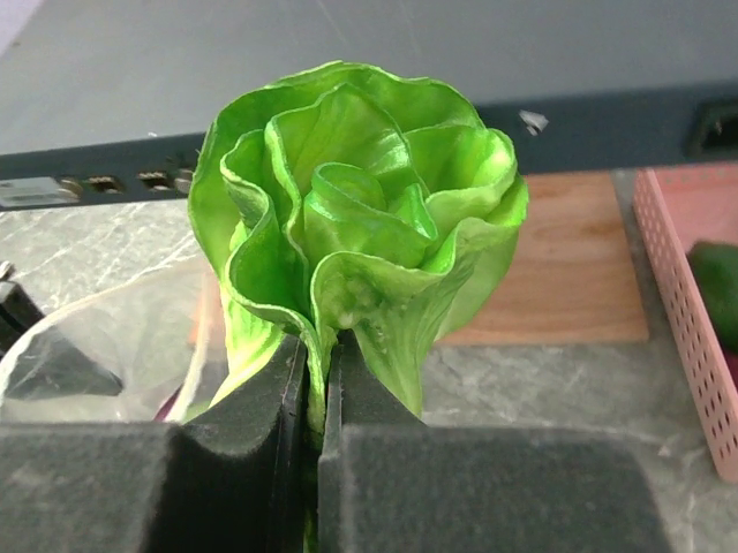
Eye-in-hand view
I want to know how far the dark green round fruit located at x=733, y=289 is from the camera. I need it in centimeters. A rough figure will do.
38 centimeters
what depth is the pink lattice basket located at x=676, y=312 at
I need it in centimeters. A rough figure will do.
41 centimeters
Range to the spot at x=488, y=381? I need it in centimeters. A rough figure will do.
44 centimeters
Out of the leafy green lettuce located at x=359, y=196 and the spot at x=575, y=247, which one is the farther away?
the spot at x=575, y=247
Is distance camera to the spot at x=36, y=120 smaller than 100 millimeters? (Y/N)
N
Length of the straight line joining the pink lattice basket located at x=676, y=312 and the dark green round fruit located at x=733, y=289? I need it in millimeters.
42 millimeters
